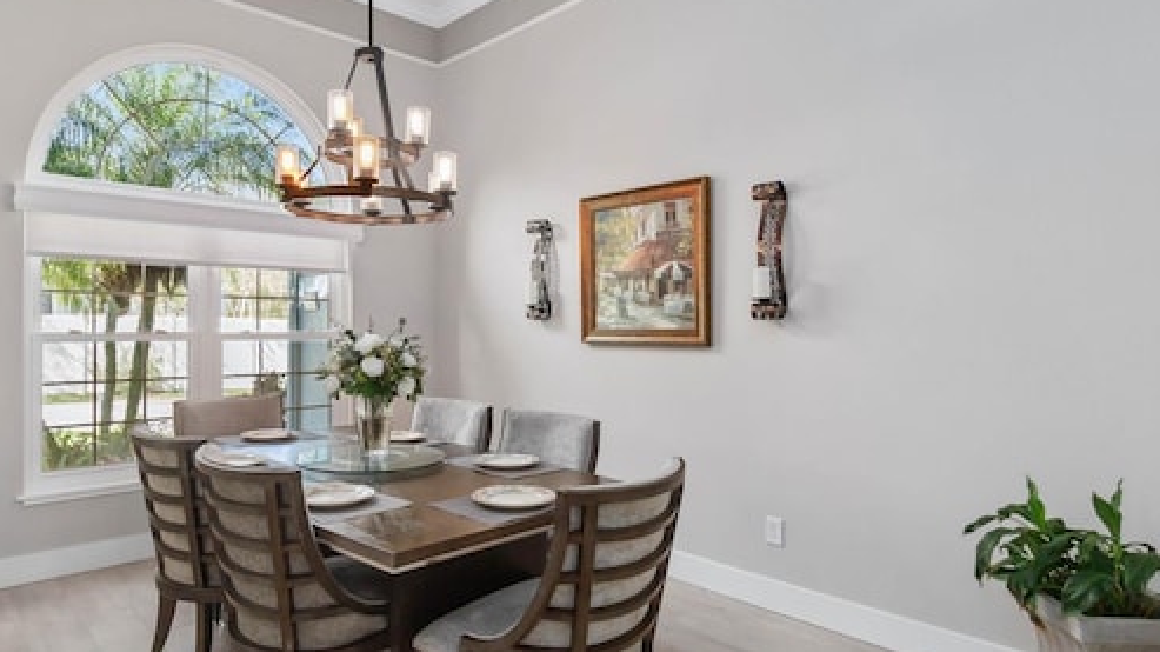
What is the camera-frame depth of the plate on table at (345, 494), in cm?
230.5
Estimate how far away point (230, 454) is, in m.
2.806
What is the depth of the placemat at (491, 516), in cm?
221.3
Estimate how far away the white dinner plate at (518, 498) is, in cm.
231.5
